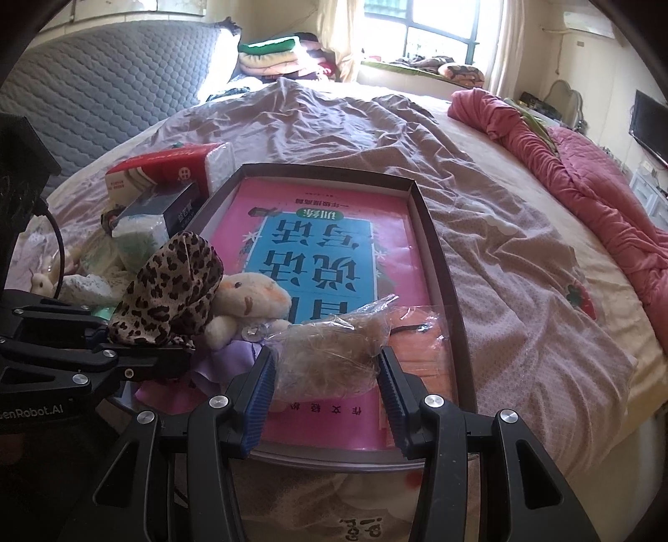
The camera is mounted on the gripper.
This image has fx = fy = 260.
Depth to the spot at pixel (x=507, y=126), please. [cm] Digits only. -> 62.6
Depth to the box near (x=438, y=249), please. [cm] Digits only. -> 21.3
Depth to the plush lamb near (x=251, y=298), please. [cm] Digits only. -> 15.2
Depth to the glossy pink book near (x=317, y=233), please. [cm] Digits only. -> 25.4
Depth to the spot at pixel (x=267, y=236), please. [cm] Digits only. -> 24.7
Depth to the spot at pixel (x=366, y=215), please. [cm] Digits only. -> 28.0
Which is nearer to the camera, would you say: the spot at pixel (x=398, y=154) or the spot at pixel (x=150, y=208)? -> spot at pixel (x=150, y=208)
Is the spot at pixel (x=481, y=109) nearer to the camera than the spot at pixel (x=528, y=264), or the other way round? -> spot at pixel (x=528, y=264)
